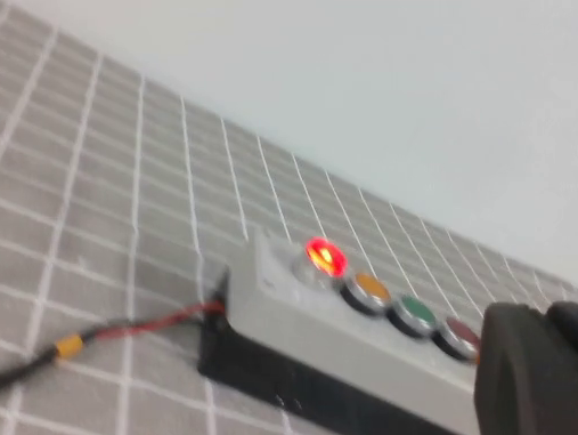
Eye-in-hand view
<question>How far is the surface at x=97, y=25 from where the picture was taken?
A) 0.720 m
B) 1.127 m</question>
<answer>A</answer>
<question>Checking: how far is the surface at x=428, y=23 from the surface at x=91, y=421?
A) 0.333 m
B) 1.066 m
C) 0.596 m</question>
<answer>C</answer>
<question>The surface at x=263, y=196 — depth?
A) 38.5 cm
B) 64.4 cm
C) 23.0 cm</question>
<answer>B</answer>
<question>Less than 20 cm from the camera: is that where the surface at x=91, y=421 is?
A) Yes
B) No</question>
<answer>B</answer>
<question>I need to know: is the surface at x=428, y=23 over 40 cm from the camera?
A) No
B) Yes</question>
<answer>B</answer>
